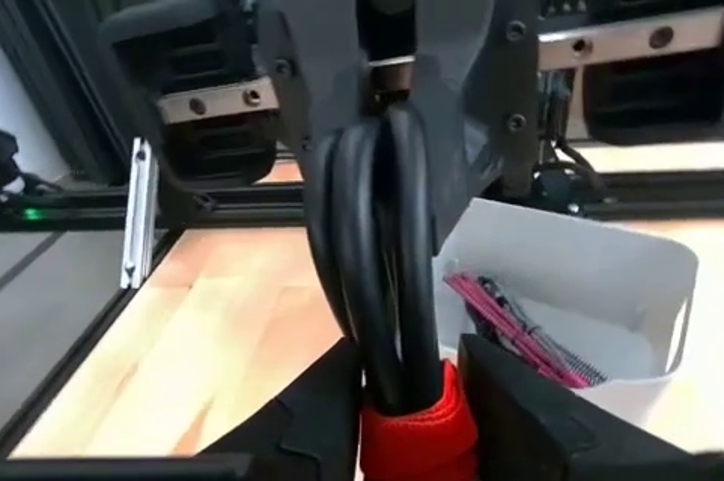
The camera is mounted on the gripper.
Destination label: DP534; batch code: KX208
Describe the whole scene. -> In the center, thick black loops with a red wrap at one end hang between dark gripper parts. Behind them is a light wooden surface with a white bin holding pink and black bundled items. Black framing and other dark machine parts run across the back, and a small green light glows at the left.
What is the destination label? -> The destination label is DP534.
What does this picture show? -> A robot gripper's view of a looped black cable bound with a red wrap, held above a wooden surface with a white bin nearby.
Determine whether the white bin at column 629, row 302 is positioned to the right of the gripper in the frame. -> Yes
